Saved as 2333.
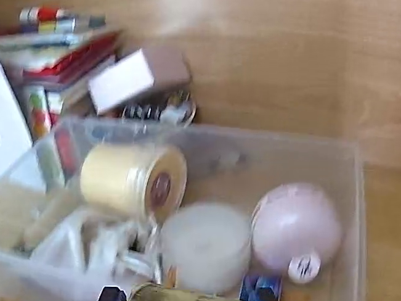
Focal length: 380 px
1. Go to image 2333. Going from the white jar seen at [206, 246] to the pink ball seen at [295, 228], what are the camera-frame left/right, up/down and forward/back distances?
5.4 centimetres right / 1.3 centimetres up / 2.2 centimetres back.
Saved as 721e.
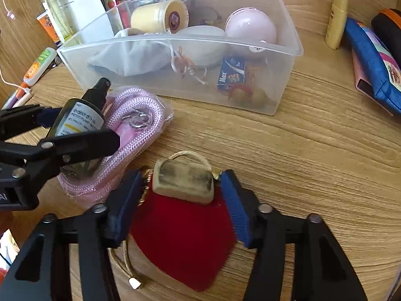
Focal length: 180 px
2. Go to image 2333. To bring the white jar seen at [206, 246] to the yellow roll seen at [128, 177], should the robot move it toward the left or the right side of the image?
Left.
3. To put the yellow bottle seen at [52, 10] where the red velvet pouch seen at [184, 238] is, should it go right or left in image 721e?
Right.
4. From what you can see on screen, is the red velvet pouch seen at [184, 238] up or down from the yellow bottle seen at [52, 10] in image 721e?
Down.
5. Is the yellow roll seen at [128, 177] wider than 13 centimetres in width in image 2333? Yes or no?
No.
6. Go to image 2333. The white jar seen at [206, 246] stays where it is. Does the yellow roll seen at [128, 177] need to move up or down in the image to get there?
Down.
